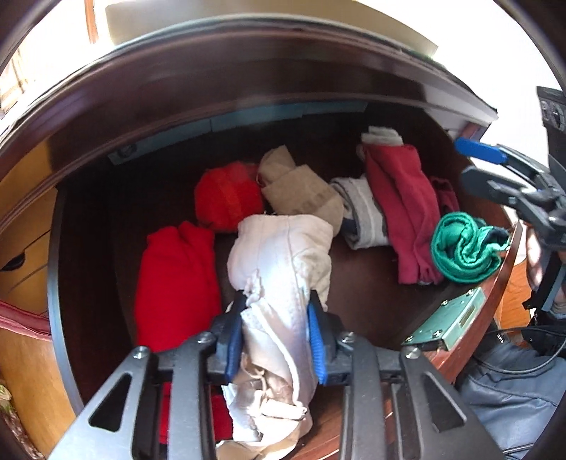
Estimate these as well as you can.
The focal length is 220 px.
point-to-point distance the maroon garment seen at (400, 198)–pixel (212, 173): 6.2 inches.
